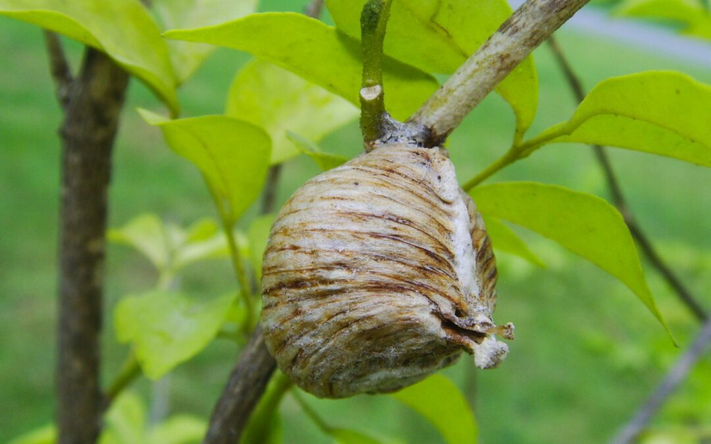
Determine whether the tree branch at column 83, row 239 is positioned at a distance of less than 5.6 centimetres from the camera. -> No.
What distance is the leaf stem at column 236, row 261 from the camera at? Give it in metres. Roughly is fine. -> 0.13
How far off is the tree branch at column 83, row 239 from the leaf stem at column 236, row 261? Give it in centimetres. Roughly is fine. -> 2
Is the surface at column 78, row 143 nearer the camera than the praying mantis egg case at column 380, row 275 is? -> No.
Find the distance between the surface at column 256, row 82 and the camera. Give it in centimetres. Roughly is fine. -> 13
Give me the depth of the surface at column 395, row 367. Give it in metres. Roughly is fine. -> 0.10
